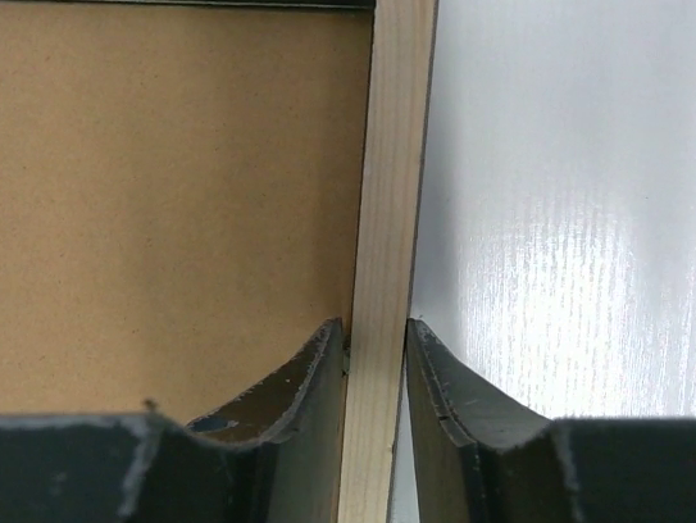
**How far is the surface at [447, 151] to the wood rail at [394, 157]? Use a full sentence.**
A string stretched from the surface at [447, 151] to the wood rail at [394, 157] would measure 16 millimetres.

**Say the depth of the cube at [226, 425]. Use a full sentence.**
This image doesn't seem to have a cube in it.

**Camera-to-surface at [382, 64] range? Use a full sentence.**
Relative to the camera, the surface at [382, 64] sits at a depth of 137 millimetres.

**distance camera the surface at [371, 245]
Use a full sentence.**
The camera sees the surface at [371, 245] at a depth of 144 millimetres.

